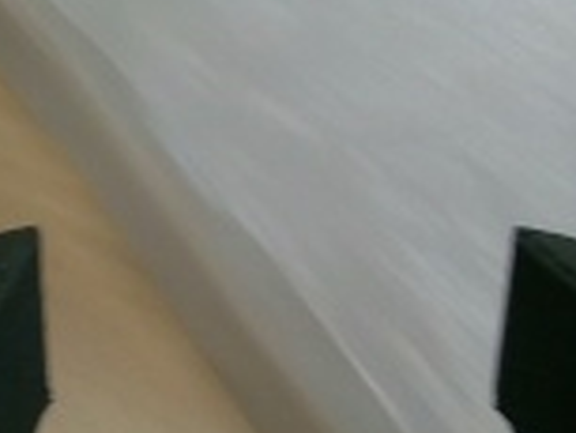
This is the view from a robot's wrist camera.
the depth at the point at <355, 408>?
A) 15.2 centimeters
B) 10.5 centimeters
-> A) 15.2 centimeters
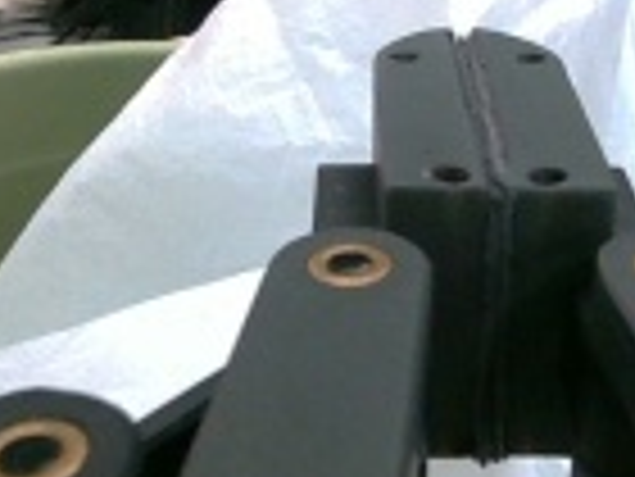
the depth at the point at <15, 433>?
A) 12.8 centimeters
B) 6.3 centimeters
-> B) 6.3 centimeters
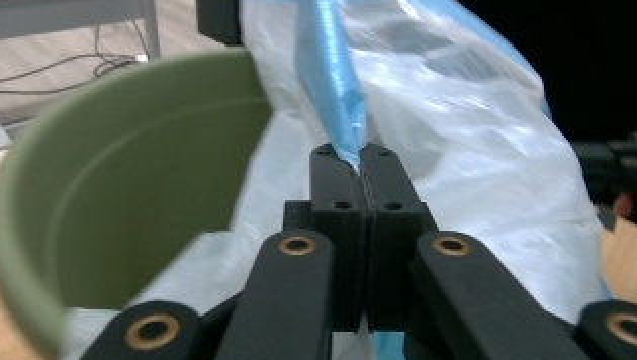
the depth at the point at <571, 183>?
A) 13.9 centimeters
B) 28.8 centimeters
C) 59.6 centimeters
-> A) 13.9 centimeters
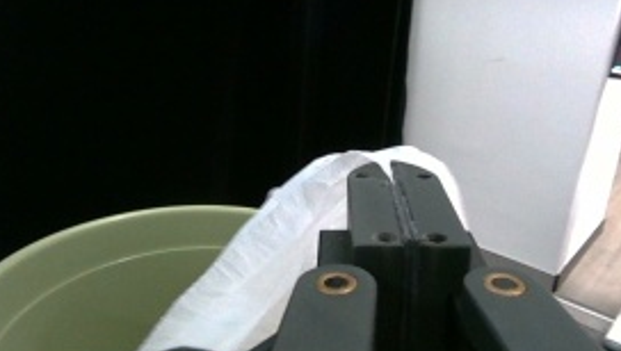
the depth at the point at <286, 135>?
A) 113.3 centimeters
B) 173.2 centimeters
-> B) 173.2 centimeters
